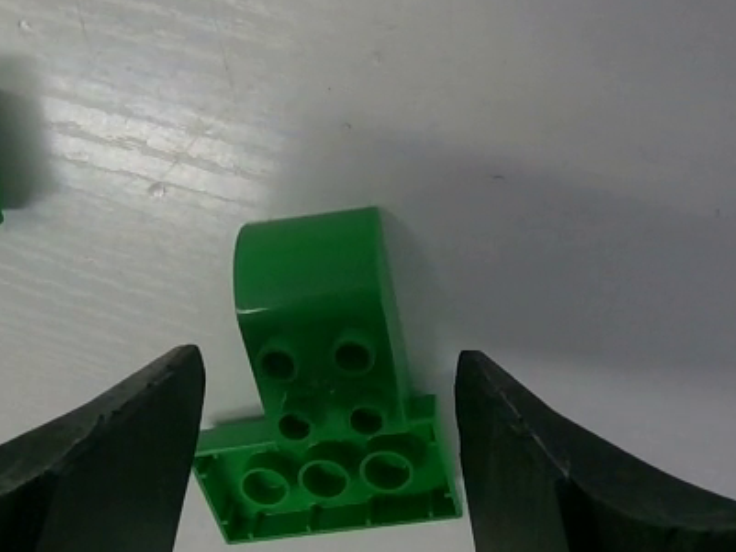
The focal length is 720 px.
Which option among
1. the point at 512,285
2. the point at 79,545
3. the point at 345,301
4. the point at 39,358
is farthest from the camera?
the point at 39,358

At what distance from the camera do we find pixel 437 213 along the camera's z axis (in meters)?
0.15

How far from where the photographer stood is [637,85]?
5.45 inches

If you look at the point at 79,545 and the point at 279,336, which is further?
the point at 279,336

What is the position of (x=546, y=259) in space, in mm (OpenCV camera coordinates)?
(38, -4, 156)

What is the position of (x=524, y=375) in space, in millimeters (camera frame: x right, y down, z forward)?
(37, 23, 171)

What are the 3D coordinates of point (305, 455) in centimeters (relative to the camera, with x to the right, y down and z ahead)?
(-1.5, 4.4, 17.6)

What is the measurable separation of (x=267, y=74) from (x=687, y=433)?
12.8 centimetres

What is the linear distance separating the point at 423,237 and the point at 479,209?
0.01 m

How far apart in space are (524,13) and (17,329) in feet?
0.46

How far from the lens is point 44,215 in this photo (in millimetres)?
163

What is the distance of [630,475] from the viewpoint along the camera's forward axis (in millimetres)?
83

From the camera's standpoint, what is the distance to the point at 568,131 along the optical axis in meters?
0.14

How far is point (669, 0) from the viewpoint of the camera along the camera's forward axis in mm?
131

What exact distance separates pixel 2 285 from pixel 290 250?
79mm

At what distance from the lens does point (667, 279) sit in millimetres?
156

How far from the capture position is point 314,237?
0.15 meters

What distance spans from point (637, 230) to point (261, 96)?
0.08m

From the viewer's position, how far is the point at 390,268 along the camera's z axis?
0.16 metres

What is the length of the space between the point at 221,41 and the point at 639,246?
9.6cm

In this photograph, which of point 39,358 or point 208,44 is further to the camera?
point 39,358

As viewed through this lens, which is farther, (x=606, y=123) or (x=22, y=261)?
(x=22, y=261)

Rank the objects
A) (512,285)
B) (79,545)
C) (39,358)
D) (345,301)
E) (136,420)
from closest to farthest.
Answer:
1. (79,545)
2. (136,420)
3. (345,301)
4. (512,285)
5. (39,358)
